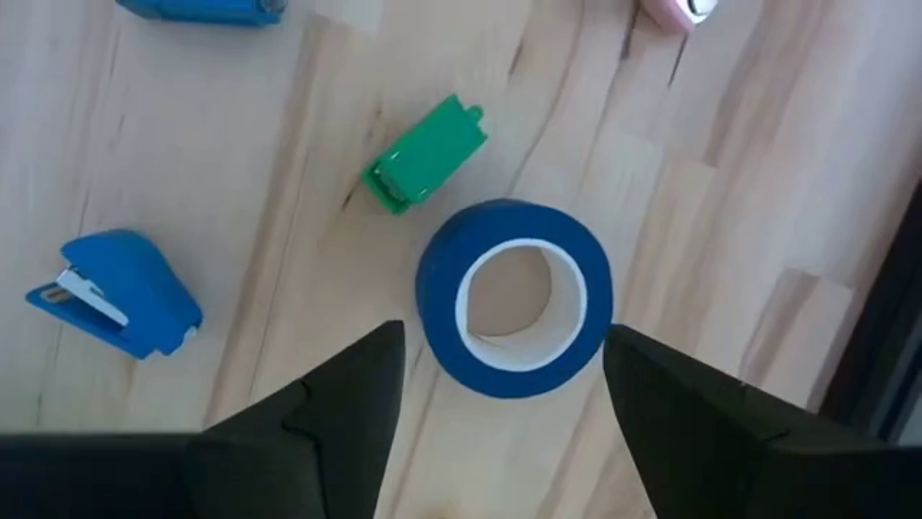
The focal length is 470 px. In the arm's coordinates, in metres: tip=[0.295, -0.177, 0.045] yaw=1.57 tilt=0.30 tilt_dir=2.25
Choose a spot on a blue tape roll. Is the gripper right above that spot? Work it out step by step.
Blue tape roll: at (513, 296)
Where the gripper would land: (474, 309)
Error right in the picture ≈ 0.020 m
Error up in the picture ≈ -0.003 m
Picture right, in the arm's axes = (cos(yaw), sin(yaw)) = (cos(1.57), sin(1.57)) = (0.001, 1.000)
Picture up, in the arm's axes = (-sin(yaw), cos(yaw)) = (-1.000, 0.001)
Move = error right × picture right + error up × picture up = 0.020 × (0.001, 1.000) + (-0.003) × (-1.000, 0.001) = (0.003, 0.020) m
Target = tip + move = (0.295, -0.177) + (0.003, 0.020) = (0.298, -0.157) m
Length of the move = √(0.003² + 0.020²) = 0.02022 m
Lined up (within 0.02 m)? 0.02022 ≥ 0.02, so no
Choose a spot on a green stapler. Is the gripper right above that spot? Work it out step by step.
Green stapler: at (424, 152)
Where the gripper would land: (474, 309)
Error right in the picture ≈ -0.014 m
Error up in the picture ≈ 0.044 m
Picture right, in the arm's axes = (cos(yaw), sin(yaw)) = (cos(1.57), sin(1.57)) = (0.001, 1.000)
Picture up, in the arm's axes = (-sin(yaw), cos(yaw)) = (-1.000, 0.001)
Move = error right × picture right + error up × picture up = -0.014 × (0.001, 1.000) + 0.044 × (-1.000, 0.001) = (-0.044, -0.014) m
Target = tip + move = (0.295, -0.177) + (-0.044, -0.014) = (0.251, -0.191) m
Length of the move = √((-0.044)² + (-0.014)²) = 0.046 m
Lined up (within 0.02 m)? 0.046 ≥ 0.02, so no
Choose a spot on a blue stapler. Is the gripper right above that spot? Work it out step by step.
Blue stapler: at (114, 296)
Where the gripper would land: (474, 309)
Error right in the picture ≈ -0.098 m
Error up in the picture ≈ 0.006 m
Picture right, in the arm's axes = (cos(yaw), sin(yaw)) = (cos(1.57), sin(1.57)) = (0.001, 1.000)
Picture up, in the arm's axes = (-sin(yaw), cos(yaw)) = (-1.000, 0.001)
Move = error right × picture right + error up × picture up = -0.098 × (0.001, 1.000) + 0.006 × (-1.000, 0.001) = (-0.006, -0.098) m
Target = tip + move = (0.295, -0.177) + (-0.006, -0.098) = (0.289, -0.275) m
Length of the move = √((-0.006)² + (-0.098)²) = 0.098 m
Lined up (within 0.02 m)? 0.098 ≥ 0.02, so no
